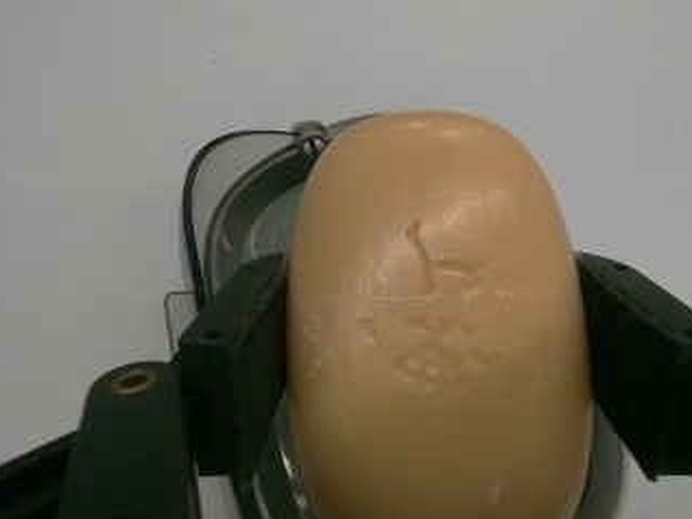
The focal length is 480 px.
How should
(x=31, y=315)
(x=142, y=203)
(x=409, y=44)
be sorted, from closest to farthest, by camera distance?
(x=31, y=315)
(x=142, y=203)
(x=409, y=44)

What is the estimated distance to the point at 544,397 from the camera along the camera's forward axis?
0.07 metres

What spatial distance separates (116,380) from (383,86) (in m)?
0.18

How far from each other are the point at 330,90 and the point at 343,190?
14.4 cm

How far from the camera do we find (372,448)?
73 mm

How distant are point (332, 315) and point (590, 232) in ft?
0.46

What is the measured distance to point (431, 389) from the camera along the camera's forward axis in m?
0.07

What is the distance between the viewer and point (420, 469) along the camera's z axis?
0.233ft

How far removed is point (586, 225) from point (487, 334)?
12.9cm

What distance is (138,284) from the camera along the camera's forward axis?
17.2cm

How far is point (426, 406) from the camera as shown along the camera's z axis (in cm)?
7.3

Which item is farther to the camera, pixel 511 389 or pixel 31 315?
pixel 31 315

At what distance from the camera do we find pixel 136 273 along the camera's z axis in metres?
0.17

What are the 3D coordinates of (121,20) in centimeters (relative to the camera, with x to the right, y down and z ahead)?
(-11.0, -11.8, 24.1)

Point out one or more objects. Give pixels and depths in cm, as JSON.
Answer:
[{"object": "tan oval soap bar", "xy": [439, 326], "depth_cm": 7.6}]

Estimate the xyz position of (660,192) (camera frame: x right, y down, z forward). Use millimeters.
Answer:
(130, -28, 186)

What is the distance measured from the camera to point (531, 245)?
0.266 feet

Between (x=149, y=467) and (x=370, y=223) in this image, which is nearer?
(x=149, y=467)
